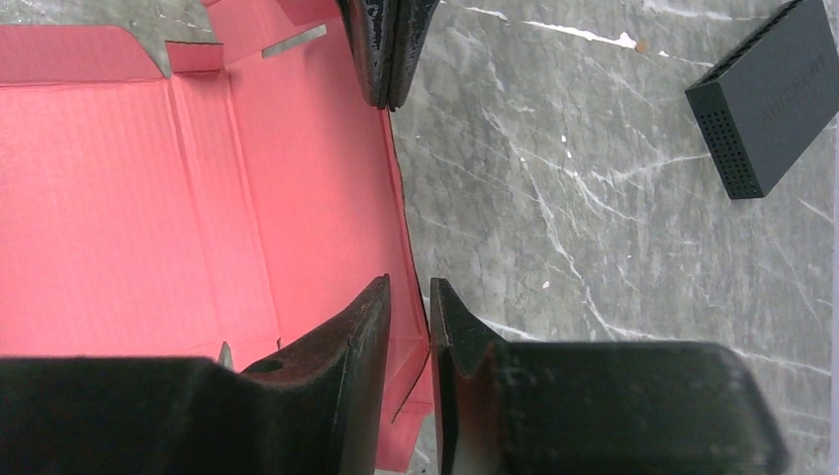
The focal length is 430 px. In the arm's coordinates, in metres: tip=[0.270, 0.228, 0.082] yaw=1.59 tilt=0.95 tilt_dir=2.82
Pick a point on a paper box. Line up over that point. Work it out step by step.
Paper box: at (202, 218)
Where the gripper would land: (354, 272)
Error right in the picture ≈ -0.070 m
Error up in the picture ≈ 0.026 m
Picture right, in the arm's axes = (cos(yaw), sin(yaw)) = (cos(1.59), sin(1.59)) = (-0.019, 1.000)
Picture up, in the arm's axes = (-sin(yaw), cos(yaw)) = (-1.000, -0.019)
Move = error right × picture right + error up × picture up = -0.070 × (-0.019, 1.000) + 0.026 × (-1.000, -0.019) = (-0.025, -0.070) m
New position = tip + move = (0.270, 0.228) + (-0.025, -0.070) = (0.245, 0.158) m
Length of the move = √((-0.025)² + (-0.070)²) = 0.074 m
Lined up before the move (within 0.02 m)? 0.074 ≥ 0.02, so no
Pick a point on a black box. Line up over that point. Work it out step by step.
Black box: at (764, 99)
Where the gripper would land: (354, 272)
Error right in the picture ≈ 0.309 m
Error up in the picture ≈ 0.122 m
Picture right, in the arm's axes = (cos(yaw), sin(yaw)) = (cos(1.59), sin(1.59)) = (-0.019, 1.000)
Picture up, in the arm's axes = (-sin(yaw), cos(yaw)) = (-1.000, -0.019)
Move = error right × picture right + error up × picture up = 0.309 × (-0.019, 1.000) + 0.122 × (-1.000, -0.019) = (-0.128, 0.307) m
New position = tip + move = (0.270, 0.228) + (-0.128, 0.307) = (0.142, 0.535) m
Length of the move = √((-0.128)² + 0.307²) = 0.333 m
Lined up before the move (within 0.02 m)? 0.333 ≥ 0.02, so no
